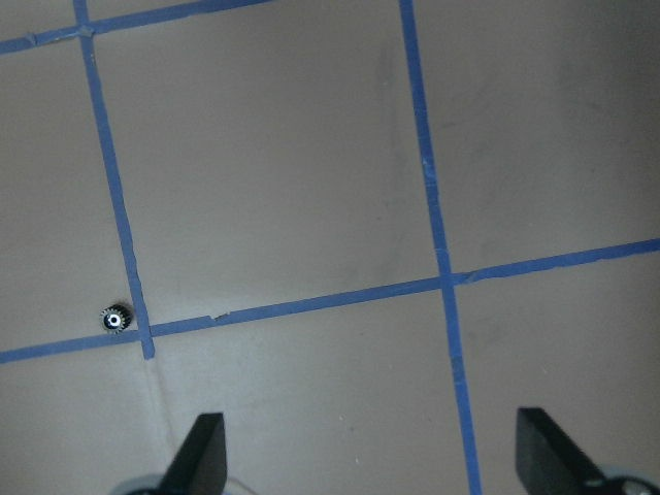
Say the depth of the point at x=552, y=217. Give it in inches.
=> 14.9 inches
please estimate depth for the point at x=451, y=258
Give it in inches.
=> 15.0 inches
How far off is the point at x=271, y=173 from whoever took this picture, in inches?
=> 14.8 inches
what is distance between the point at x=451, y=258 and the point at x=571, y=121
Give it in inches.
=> 5.5 inches
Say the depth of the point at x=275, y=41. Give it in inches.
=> 14.4 inches
